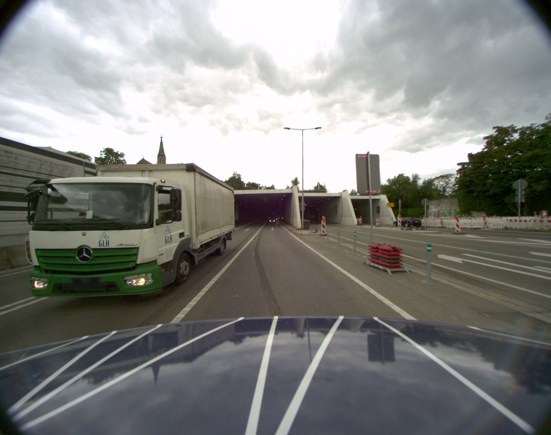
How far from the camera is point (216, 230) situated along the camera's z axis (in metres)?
7.06

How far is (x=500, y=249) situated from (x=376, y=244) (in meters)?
5.03

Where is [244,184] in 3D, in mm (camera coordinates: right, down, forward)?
(-12949, -14324, 78316)

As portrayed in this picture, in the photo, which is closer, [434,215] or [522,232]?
[522,232]

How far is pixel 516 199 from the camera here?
1871cm

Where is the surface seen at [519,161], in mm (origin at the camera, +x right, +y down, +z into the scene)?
(24753, -5923, 19686)

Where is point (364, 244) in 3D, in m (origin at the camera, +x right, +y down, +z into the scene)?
(5.09, 1.44, 11.26)

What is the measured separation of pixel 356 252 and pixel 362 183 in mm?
3747

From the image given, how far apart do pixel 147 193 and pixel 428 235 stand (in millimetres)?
18931

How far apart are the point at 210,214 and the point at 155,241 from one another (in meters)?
2.81

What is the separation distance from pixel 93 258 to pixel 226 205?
5.51 meters

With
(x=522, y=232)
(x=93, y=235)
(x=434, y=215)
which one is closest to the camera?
(x=93, y=235)

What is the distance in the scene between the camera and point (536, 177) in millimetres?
19457

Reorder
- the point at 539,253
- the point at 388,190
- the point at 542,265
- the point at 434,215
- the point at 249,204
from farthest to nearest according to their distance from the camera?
the point at 249,204
the point at 388,190
the point at 434,215
the point at 539,253
the point at 542,265

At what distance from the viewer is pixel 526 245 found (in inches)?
379

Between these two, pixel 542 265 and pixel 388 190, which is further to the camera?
pixel 388 190

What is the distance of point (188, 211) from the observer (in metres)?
5.19

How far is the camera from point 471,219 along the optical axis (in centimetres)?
2461

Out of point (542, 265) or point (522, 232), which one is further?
point (522, 232)

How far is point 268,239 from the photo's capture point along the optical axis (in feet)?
48.3

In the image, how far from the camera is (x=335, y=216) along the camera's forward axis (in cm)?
4020

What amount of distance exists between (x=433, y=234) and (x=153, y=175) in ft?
63.9

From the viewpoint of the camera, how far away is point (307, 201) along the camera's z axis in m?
52.0
